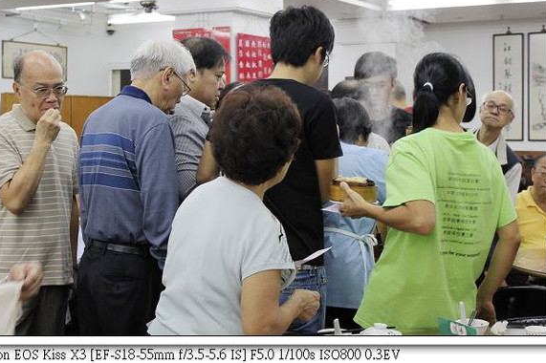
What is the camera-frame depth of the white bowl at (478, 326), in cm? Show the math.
Edge pixels: (470, 325), (489, 325)
Physical size across the view ≈ 5.5 cm
Size in pixels = 489 − 470 = 19 px
Focal length ≈ 710 px
Distance = focal length × physical size / size in pixels = 710 × 5.5 / 19 = 205.5 cm
